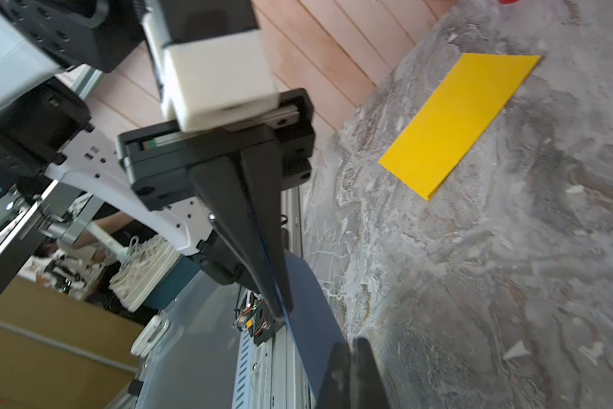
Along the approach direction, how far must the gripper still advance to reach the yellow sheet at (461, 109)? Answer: 37.7 centimeters
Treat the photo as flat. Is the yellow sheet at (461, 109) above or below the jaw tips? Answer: above
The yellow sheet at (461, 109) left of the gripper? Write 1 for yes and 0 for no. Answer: 0
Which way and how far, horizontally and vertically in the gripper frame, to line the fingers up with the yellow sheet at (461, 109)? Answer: right 14.1 centimeters, down 5.0 centimeters
